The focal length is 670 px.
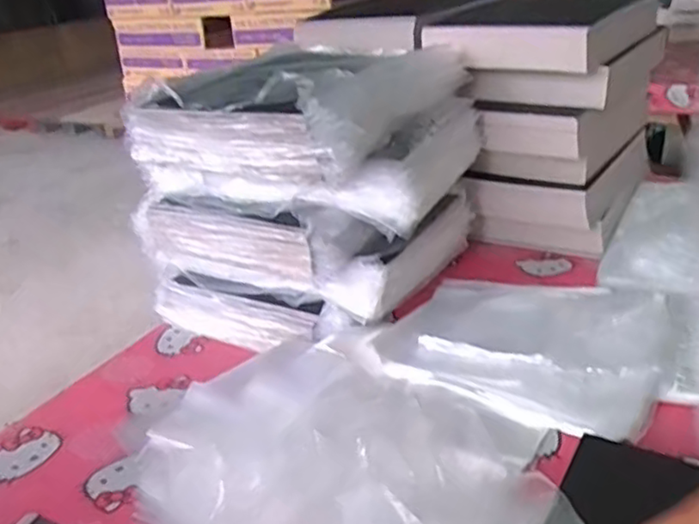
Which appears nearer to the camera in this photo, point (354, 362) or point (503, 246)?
point (354, 362)

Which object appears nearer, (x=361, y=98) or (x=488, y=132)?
(x=361, y=98)

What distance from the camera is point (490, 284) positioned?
0.995 meters

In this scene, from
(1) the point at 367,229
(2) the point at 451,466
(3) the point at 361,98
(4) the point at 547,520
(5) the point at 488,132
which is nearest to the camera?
(4) the point at 547,520

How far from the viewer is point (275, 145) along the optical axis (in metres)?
0.758

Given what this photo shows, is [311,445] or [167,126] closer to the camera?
[311,445]

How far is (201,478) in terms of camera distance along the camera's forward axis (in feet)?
2.047

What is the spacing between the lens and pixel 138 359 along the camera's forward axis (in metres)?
0.919

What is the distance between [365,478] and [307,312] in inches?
12.07

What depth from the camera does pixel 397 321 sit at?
922 mm

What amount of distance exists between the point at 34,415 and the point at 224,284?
289mm

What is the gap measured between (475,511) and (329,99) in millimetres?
439

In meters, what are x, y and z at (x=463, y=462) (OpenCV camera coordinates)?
(0.109, 0.191, 0.642)

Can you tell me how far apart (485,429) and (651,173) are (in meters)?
0.618

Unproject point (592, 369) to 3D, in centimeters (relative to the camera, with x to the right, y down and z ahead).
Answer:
(27.9, 12.4, 77.3)

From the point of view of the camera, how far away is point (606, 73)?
996 millimetres

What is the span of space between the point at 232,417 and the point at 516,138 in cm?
59.9

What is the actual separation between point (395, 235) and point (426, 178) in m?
0.080

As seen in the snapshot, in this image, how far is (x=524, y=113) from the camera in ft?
3.310

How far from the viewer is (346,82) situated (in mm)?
774

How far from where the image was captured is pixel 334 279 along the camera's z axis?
32.24 inches

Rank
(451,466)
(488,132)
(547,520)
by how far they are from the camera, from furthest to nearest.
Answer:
(488,132) > (451,466) > (547,520)

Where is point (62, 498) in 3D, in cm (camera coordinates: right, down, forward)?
(-29.8, 24.6, 69.9)
